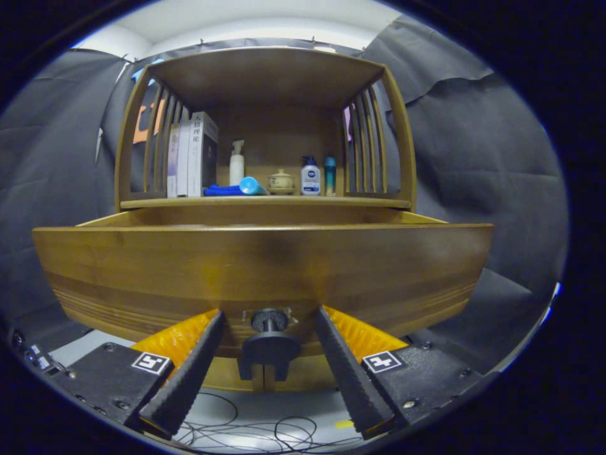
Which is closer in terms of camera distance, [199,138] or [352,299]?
[352,299]

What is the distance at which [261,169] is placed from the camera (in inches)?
23.88

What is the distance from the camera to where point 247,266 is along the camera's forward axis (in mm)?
130

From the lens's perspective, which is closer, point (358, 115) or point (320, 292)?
point (320, 292)

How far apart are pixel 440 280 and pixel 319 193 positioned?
0.497 meters

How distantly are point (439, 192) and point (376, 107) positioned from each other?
1.971ft

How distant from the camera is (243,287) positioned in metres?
0.133

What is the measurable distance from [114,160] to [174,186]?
785 mm

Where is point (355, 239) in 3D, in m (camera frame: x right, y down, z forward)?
(0.037, 0.009, 0.140)

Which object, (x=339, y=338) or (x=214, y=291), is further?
(x=214, y=291)

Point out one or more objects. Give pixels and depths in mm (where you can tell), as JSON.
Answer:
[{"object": "countertop", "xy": [265, 201], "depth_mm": 288}, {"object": "small lidded pot", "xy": [281, 182], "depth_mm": 553}, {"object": "wooden cabinet", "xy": [265, 126], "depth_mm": 576}, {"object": "white spray bottle", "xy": [237, 162], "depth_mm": 548}, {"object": "dark knob", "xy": [269, 321]}, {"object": "slim teal bottle", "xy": [329, 175], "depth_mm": 633}]

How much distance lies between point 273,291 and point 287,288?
11mm

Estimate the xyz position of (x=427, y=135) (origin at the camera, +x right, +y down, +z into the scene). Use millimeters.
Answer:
(610, -484, 715)

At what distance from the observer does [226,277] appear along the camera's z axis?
12.9cm

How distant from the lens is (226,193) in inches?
18.31

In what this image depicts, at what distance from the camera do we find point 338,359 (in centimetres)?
8.7

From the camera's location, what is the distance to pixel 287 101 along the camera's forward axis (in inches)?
21.09

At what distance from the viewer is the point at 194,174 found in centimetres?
43.5
